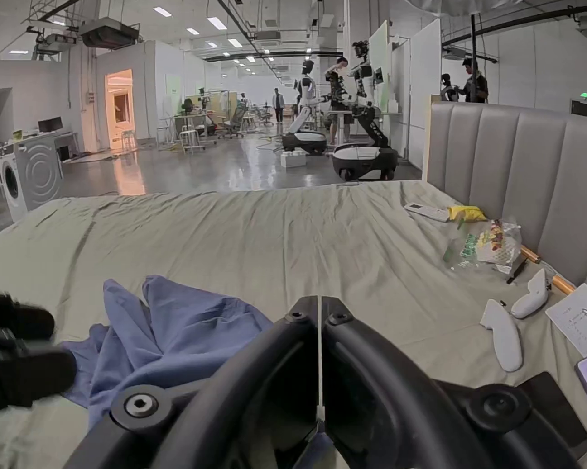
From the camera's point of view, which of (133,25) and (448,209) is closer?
(448,209)

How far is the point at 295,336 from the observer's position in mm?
87

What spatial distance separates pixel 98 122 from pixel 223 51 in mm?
4294

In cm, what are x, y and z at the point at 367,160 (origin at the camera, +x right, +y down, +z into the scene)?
(75.4, -74.3, 246.4)

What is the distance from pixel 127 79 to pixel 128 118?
112.3cm

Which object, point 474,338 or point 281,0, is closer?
point 474,338

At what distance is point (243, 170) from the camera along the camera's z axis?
137.15 inches

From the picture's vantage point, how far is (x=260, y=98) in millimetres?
6428

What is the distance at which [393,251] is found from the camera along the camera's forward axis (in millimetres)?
567

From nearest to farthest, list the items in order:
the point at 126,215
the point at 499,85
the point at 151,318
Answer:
the point at 151,318, the point at 126,215, the point at 499,85

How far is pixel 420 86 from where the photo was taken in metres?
2.410

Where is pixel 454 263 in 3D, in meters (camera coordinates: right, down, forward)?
(0.344, 0.076, 0.487)

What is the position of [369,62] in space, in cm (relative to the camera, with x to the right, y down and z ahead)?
(78.5, -180.5, 220.1)

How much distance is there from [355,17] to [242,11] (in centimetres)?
367.4

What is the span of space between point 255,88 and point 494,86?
7.590m

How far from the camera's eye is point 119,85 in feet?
17.948

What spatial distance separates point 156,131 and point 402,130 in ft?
20.222

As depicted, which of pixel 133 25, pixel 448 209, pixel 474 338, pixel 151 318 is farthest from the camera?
pixel 133 25

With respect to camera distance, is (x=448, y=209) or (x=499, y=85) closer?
(x=448, y=209)

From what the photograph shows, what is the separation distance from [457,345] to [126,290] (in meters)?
0.591

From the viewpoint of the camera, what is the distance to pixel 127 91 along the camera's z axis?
5.577m

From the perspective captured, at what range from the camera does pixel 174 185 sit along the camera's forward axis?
3050 mm

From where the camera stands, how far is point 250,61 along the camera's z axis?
19.688 ft
